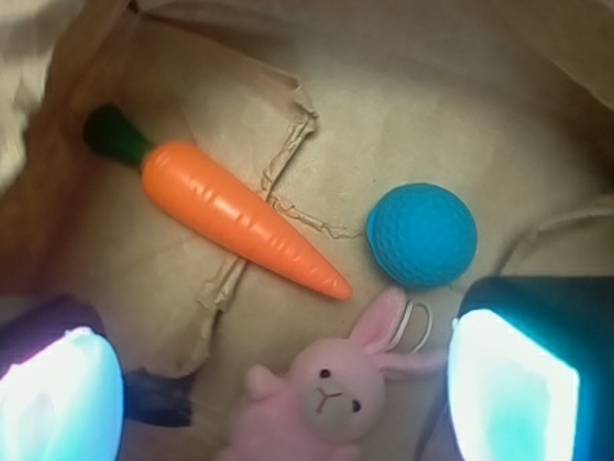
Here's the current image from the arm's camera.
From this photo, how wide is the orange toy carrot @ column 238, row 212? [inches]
Roughly 1.0 in.
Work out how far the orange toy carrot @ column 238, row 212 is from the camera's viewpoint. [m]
Estimated at 0.172 m.
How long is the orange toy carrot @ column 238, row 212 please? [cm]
12.7 cm.
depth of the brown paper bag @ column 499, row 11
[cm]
I'd estimate 14.9 cm.
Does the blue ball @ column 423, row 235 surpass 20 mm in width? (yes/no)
yes
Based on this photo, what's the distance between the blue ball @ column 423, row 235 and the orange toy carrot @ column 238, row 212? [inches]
About 2.7 in.
